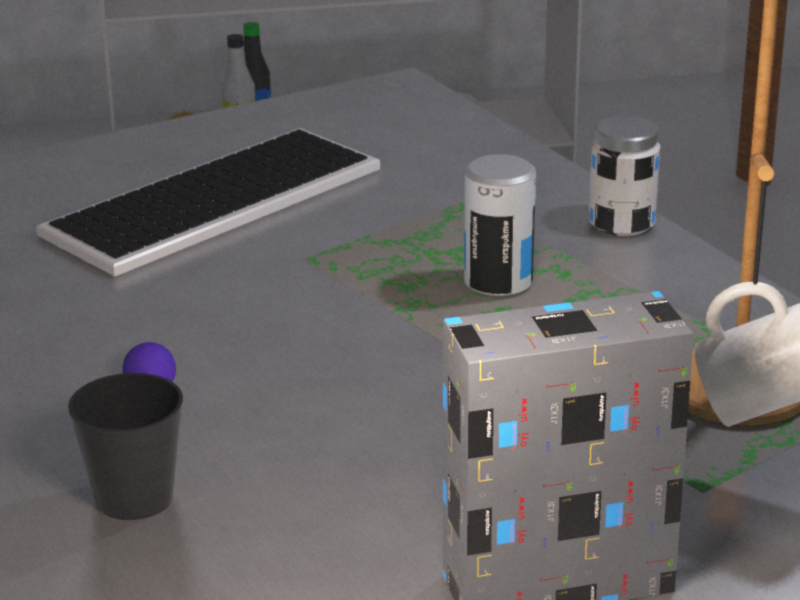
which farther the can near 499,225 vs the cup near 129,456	the can
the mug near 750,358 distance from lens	1.38 meters
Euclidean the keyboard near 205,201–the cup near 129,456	0.56 meters
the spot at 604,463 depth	1.26 meters
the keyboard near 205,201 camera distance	1.90 meters
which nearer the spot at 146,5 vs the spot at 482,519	the spot at 482,519
